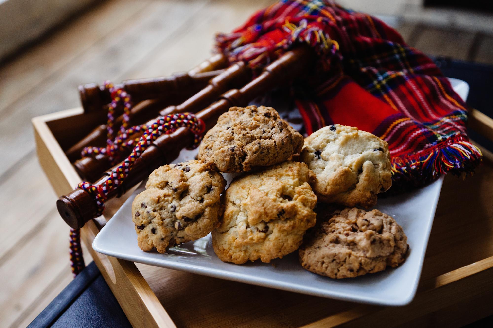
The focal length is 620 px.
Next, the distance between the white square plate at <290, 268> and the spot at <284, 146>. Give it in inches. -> around 3.5 inches
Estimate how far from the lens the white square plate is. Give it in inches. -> around 17.7 inches
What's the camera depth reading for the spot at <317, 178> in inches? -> around 18.4 inches
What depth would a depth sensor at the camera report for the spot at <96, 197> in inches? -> around 19.4 inches
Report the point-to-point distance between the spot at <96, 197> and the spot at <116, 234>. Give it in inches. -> around 1.5 inches
